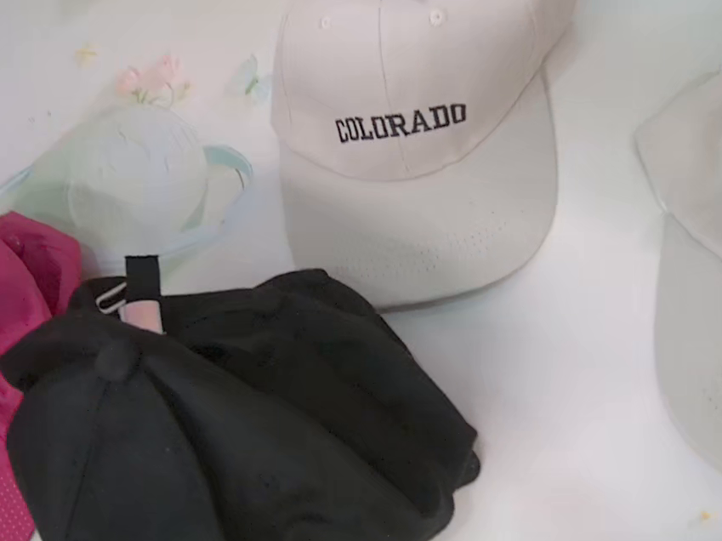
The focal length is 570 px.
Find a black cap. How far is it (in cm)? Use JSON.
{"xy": [243, 456], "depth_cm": 20.9}
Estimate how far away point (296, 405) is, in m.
0.232
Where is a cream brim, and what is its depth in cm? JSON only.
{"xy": [418, 240], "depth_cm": 35.3}
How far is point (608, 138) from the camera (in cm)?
34.5
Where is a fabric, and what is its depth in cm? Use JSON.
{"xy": [424, 24], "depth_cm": 29.4}
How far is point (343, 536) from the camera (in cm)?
21.2
